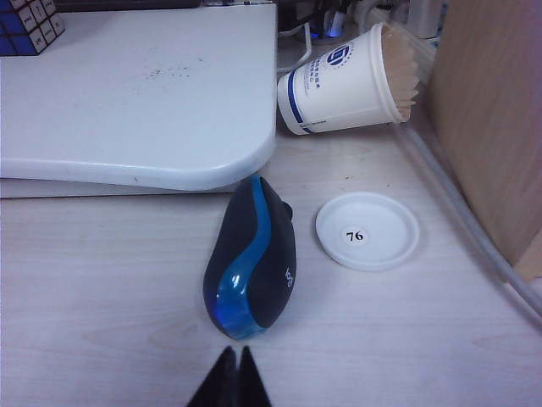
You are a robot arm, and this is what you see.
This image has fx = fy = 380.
Check if point (52, 337) is closer to camera than point (62, 115).
A: No
B: Yes
B
Which is at less depth: point (287, 341) or point (309, 117)?
A: point (287, 341)
B: point (309, 117)
A
Is the separation between point (296, 186) and the camera under 400 mm?
A: No
B: Yes
B
Please report the distance between the lens and point (526, 303).
A: 229 mm
B: 444 mm
A
For this image, determine the depth of point (247, 158).
A: 248 mm
B: 577 mm
C: 378 mm
D: 162 mm
A
